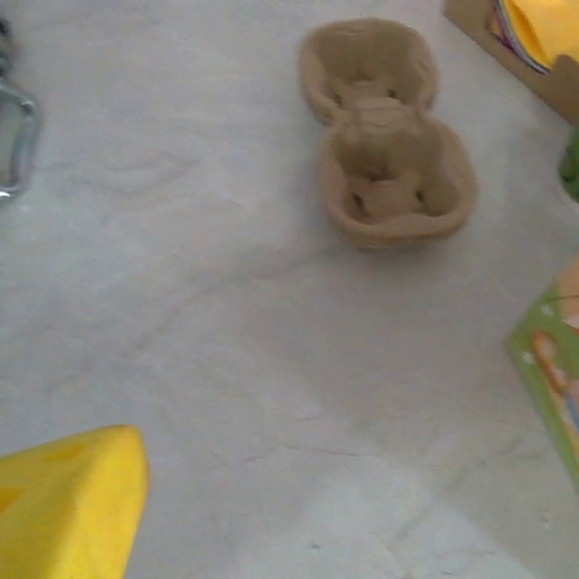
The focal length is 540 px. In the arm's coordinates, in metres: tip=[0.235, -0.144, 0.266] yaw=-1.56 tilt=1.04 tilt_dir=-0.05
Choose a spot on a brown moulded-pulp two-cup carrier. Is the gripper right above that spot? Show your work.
Brown moulded-pulp two-cup carrier: at (399, 182)
Going straight down, the gripper lands at: (321, 558)
Gap right in the picture ≈ 0.051 m
Gap up in the picture ≈ 0.250 m
Picture right, in the arm's axes = (cos(yaw), sin(yaw)) = (cos(-1.56), sin(-1.56)) = (0.011, -1.000)
Picture up, in the arm's axes = (-sin(yaw), cos(yaw)) = (1.000, 0.011)
Move = gap right × picture right + gap up × picture up = 0.051 × (0.011, -1.000) + 0.250 × (1.000, 0.011) = (0.251, -0.048) m
Goal = tip + move = (0.235, -0.144) + (0.251, -0.048) = (0.486, -0.192) m
Distance to move = √(0.251² + (-0.048)²) = 0.256 m
Lined up (within 0.02 m)? 0.256 ≥ 0.02, so no
